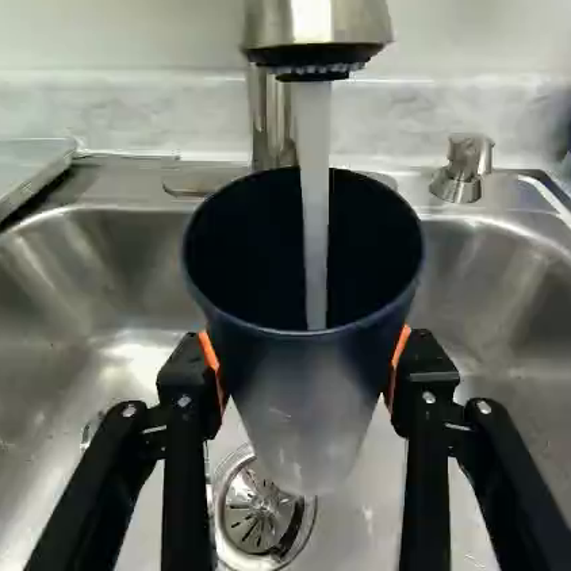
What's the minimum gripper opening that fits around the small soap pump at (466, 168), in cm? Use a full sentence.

The true width of the small soap pump at (466, 168) is 4.0 centimeters.

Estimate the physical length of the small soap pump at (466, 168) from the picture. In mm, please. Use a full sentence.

The real-world length of the small soap pump at (466, 168) comes to approximately 69 millimeters.

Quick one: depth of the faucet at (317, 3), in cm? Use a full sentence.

Along the camera's viewing axis, the faucet at (317, 3) is 9.0 centimeters out.

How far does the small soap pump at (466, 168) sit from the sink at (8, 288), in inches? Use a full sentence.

A straight line from the sink at (8, 288) to the small soap pump at (466, 168) would be 18.3 inches long.

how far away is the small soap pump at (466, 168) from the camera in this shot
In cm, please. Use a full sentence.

The small soap pump at (466, 168) appears at a camera distance of 32.2 centimeters.

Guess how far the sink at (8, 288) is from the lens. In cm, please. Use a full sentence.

The range from the camera to the sink at (8, 288) is 30.8 centimeters.

